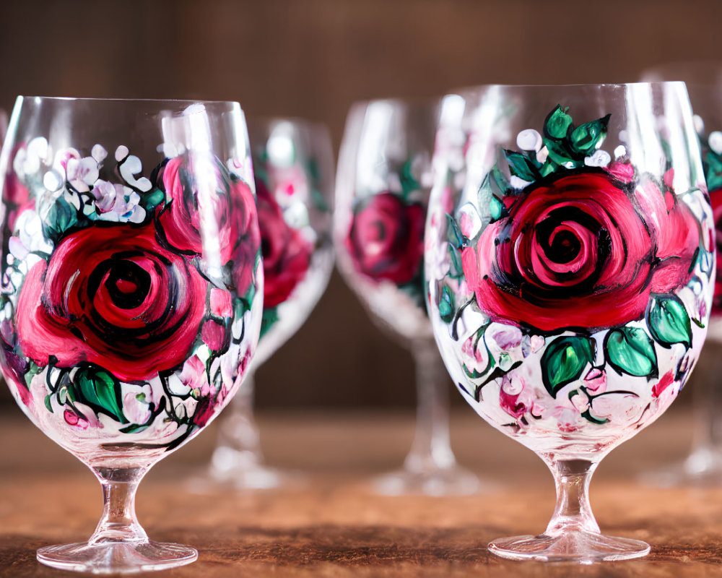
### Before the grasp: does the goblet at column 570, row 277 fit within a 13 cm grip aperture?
yes

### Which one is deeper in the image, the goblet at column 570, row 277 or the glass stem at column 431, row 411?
the glass stem

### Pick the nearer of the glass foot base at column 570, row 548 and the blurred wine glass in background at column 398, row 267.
the glass foot base

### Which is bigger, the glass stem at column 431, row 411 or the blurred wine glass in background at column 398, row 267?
the blurred wine glass in background

